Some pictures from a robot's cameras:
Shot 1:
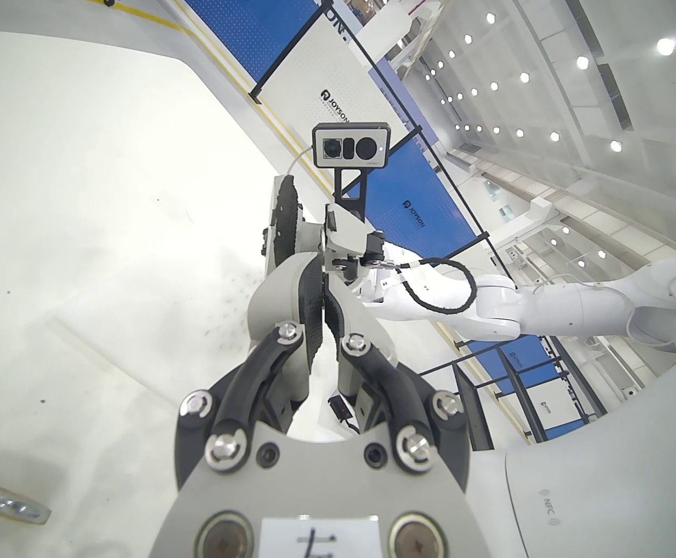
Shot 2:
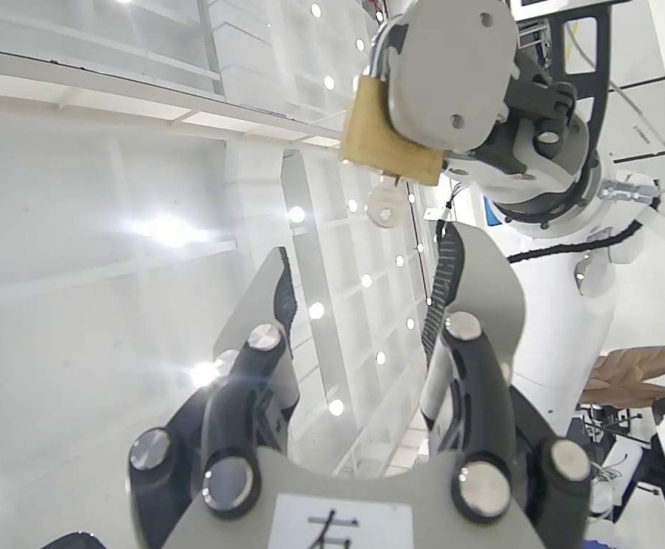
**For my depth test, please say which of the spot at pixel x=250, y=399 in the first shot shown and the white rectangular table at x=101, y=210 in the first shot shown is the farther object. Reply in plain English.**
The white rectangular table at x=101, y=210 in the first shot shown, by depth.

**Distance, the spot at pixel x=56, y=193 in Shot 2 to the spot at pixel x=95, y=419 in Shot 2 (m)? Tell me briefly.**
About 2.11m apart.

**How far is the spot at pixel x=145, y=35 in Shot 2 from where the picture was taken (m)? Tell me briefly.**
3.51m.

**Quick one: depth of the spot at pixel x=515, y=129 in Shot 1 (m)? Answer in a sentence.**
The camera is 5.83m from the spot at pixel x=515, y=129 in Shot 1.

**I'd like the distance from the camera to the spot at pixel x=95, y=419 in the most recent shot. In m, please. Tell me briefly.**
Approximately 3.24m.

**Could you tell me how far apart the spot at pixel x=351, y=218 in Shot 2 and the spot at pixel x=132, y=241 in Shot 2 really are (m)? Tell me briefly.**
My estimate is 3.15m.

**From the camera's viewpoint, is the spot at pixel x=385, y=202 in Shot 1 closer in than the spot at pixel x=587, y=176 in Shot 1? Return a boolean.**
True

